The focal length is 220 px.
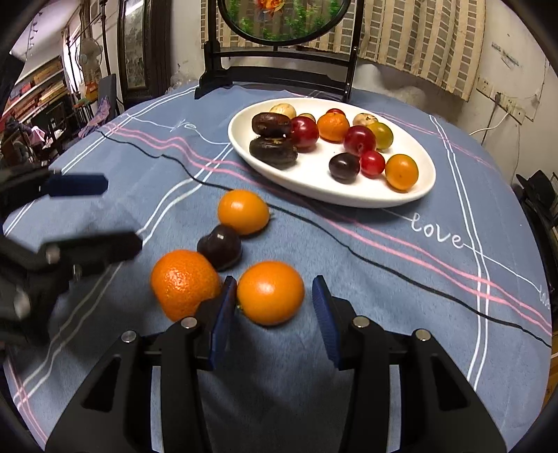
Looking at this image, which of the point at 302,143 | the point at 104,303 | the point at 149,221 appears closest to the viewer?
the point at 104,303

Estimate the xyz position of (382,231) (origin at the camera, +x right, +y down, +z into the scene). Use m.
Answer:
(0.094, 0.003, 0.172)

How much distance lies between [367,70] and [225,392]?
1.152 meters

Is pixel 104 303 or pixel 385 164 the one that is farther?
pixel 385 164

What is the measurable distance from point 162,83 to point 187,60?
24.4 cm

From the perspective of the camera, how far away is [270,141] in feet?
0.639

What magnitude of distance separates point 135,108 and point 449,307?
0.618m

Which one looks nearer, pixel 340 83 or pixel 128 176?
pixel 128 176

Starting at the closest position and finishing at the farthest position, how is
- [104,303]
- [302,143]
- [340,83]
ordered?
1. [104,303]
2. [302,143]
3. [340,83]

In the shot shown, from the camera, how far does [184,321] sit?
2.95 inches

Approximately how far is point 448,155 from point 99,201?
0.517 metres

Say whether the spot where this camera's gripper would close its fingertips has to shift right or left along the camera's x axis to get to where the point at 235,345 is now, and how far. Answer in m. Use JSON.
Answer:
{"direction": "left", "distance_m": 0.025}

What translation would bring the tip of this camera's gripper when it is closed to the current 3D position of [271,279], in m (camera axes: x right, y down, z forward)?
(-0.004, -0.009, -0.019)

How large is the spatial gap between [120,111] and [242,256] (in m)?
2.287

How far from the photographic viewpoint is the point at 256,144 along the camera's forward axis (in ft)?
0.642

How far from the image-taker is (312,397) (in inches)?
3.63

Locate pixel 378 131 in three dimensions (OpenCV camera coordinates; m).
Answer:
(0.136, -0.127, 0.240)

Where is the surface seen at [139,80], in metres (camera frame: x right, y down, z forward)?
(-1.022, -1.101, 1.076)

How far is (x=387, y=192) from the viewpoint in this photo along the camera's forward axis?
19.8cm

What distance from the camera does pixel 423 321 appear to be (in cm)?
11.6

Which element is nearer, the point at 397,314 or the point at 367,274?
the point at 397,314

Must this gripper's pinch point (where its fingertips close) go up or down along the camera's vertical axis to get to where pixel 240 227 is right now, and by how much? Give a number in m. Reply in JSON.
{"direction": "up", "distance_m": 0.037}

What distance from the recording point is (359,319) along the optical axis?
0.077 m

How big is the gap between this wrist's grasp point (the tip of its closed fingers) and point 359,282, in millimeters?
56

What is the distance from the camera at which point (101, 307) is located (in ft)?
0.383

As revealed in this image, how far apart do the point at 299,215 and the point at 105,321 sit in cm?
17.8

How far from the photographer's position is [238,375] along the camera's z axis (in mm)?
100
